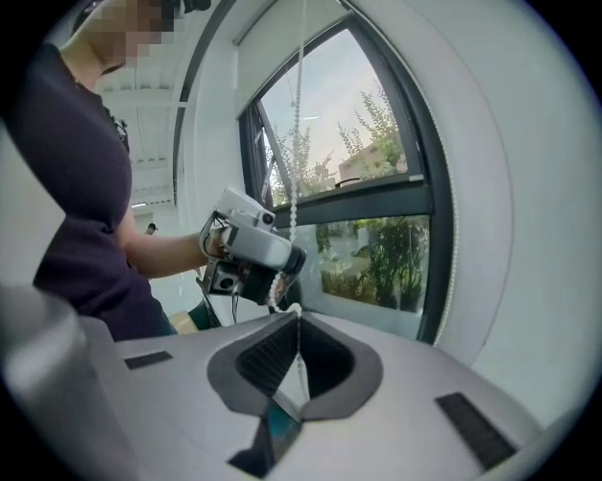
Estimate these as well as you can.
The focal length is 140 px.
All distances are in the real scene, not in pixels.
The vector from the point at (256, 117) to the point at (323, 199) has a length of 713 millimetres.
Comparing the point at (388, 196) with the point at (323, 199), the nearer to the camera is the point at (388, 196).
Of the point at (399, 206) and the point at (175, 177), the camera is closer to the point at (399, 206).
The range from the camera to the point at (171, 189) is 3146 millimetres.
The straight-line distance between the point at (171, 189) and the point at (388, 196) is 4956 millimetres.
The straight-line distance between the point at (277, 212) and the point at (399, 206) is 475 millimetres.
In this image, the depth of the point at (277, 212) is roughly 633 millimetres.
